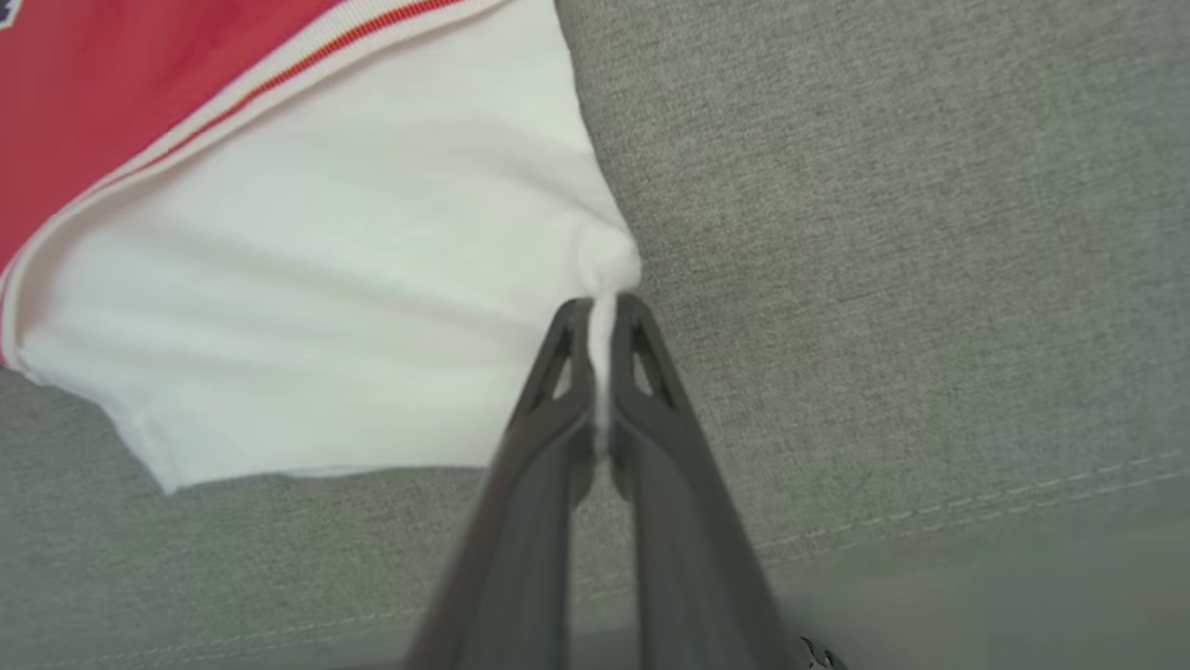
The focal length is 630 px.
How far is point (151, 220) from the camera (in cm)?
14.6
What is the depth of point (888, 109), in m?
0.13
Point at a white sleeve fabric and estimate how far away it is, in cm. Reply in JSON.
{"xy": [290, 306], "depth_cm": 14.1}
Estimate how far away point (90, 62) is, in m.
0.16
